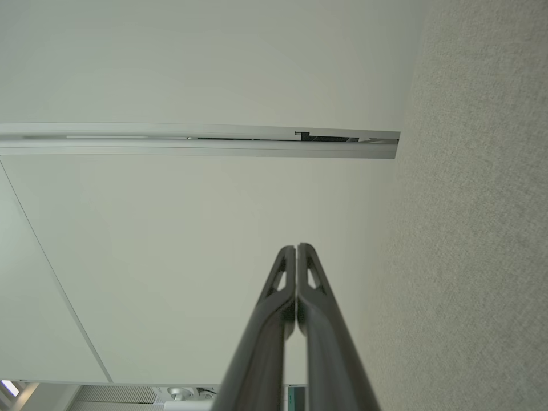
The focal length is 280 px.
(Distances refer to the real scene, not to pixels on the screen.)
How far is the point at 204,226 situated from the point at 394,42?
564mm

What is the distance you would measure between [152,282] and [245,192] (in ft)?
1.242

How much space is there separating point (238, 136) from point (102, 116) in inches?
11.06

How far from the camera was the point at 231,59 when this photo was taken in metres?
0.529

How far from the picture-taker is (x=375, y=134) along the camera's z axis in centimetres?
57.8

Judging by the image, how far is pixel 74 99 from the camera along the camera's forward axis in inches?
22.68

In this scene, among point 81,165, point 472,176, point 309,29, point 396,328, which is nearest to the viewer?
point 472,176

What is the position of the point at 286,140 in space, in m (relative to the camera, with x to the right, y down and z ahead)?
(0.026, -0.139, 0.594)

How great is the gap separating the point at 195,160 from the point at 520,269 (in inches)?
22.68

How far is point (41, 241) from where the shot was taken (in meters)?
0.727

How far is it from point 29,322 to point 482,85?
3.911 ft

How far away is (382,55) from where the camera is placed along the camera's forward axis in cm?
50.9

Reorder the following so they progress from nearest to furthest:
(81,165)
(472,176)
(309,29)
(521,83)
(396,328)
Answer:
(521,83) < (472,176) < (396,328) < (309,29) < (81,165)

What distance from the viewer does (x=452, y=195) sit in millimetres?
224

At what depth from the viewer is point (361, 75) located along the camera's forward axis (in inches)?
20.76

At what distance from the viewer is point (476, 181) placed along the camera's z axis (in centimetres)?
19.4

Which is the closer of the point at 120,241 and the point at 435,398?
the point at 435,398

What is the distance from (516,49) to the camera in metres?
0.160

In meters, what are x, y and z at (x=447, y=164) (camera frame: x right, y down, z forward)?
(0.152, -0.036, 0.233)

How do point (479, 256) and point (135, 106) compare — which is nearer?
point (479, 256)

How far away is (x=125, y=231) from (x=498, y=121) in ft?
2.452

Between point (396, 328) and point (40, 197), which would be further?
point (40, 197)

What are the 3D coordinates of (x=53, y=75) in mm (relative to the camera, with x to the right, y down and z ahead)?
(-434, -256, 558)
